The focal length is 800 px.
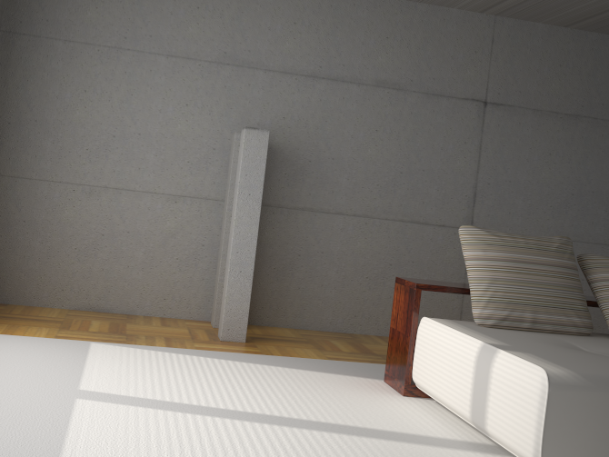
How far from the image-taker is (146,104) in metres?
7.01

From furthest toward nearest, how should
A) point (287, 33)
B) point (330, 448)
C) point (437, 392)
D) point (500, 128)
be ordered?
point (500, 128), point (287, 33), point (437, 392), point (330, 448)

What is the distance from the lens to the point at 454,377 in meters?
4.43

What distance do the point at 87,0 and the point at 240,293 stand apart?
114 inches

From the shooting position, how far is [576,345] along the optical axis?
458 centimetres

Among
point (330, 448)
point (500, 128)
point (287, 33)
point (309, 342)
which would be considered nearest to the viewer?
point (330, 448)

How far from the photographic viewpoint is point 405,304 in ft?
17.1

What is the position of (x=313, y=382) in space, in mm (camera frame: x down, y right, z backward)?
(988, 54, -5176)

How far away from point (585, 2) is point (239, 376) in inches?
174

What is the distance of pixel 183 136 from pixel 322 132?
127cm

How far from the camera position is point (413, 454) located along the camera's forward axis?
12.6ft

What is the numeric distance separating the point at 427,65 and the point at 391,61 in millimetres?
358

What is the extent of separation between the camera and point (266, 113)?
23.7 feet

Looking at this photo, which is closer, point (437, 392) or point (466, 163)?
point (437, 392)

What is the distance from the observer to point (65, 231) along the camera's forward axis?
6921 mm

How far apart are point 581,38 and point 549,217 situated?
1.77 m

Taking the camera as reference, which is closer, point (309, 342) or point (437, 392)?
point (437, 392)

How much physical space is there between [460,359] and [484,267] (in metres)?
0.81

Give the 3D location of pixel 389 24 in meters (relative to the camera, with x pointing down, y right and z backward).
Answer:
(-1.90, 0.79, -7.44)

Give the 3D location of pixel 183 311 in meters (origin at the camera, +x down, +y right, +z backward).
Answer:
(0.74, -1.08, -7.17)

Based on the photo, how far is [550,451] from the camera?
355 cm

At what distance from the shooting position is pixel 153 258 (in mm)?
7089
